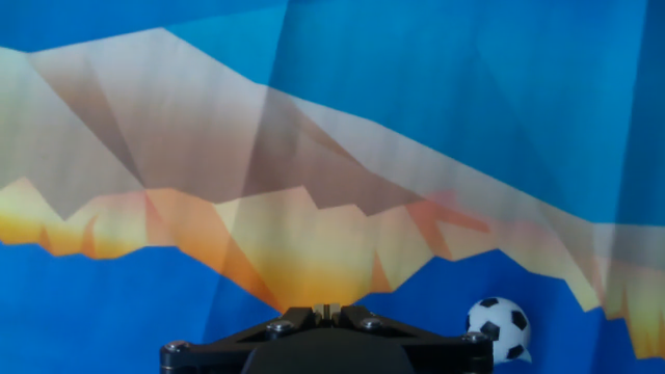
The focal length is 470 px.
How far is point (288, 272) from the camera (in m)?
0.296
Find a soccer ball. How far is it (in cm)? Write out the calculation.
Position in the image: (497, 320)
Edge pixels: (467, 330), (530, 330)
Size in pixels = 530 - 467 = 63 px
True size ≈ 3.4 cm
Depth = focal length * true size / size in pixels = 470 * 3.4 / 63 = 25.4 cm
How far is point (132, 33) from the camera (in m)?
0.311
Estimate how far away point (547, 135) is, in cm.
29.8
